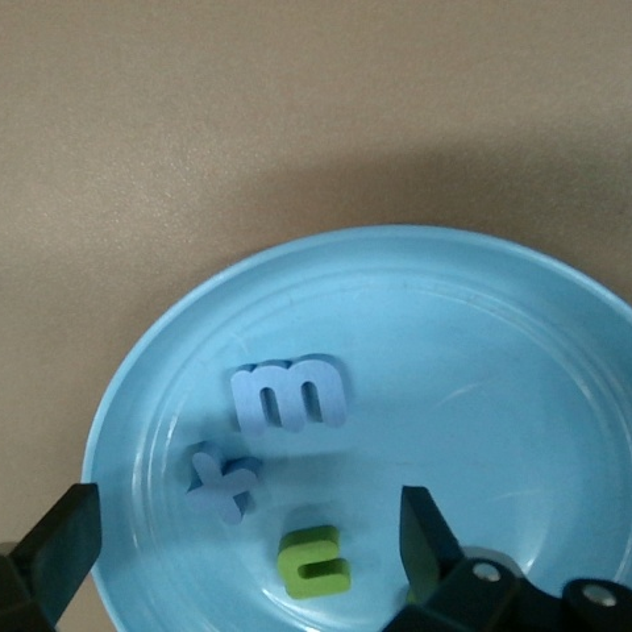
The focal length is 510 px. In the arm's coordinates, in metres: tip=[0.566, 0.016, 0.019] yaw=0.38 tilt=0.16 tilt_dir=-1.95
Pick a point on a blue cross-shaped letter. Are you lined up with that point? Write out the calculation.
Blue cross-shaped letter: pixel (220, 487)
Spot straight below the gripper: (259, 483)
Offset right in the picture ≈ -0.013 m
Offset up in the picture ≈ 0.002 m
Picture right, in the arm's axes = (cos(yaw), sin(yaw)) = (cos(0.38), sin(0.38)) = (0.929, 0.371)
Picture up, in the arm's axes = (-sin(yaw), cos(yaw)) = (-0.371, 0.929)
Move = offset right * picture right + offset up * picture up = -0.013 * (0.929, 0.371) + 0.002 * (-0.371, 0.929) = (-0.013, -0.003) m
Target = tip + move = (0.566, 0.016) + (-0.013, -0.003) = (0.553, 0.013) m
Length of the move = sqrt((-0.013)^2 + (-0.003)^2) = 0.013 m
Lined up (within 0.02 m)? 0.013 < 0.02, so yes
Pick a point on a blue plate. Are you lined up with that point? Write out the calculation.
Blue plate: pixel (510, 389)
Spot straight below the gripper: (259, 483)
Offset right in the picture ≈ 0.084 m
Offset up in the picture ≈ 0.038 m
Picture right, in the arm's axes = (cos(yaw), sin(yaw)) = (cos(0.38), sin(0.38)) = (0.929, 0.371)
Picture up, in the arm's axes = (-sin(yaw), cos(yaw)) = (-0.371, 0.929)
Move = offset right * picture right + offset up * picture up = 0.084 * (0.929, 0.371) + 0.038 * (-0.371, 0.929) = (0.064, 0.066) m
Target = tip + move = (0.566, 0.016) + (0.064, 0.066) = (0.630, 0.082) m
Length of the move = sqrt(0.064^2 + 0.066^2) = 0.092 m
Lined up (within 0.02 m)? 0.092 >= 0.02, so no
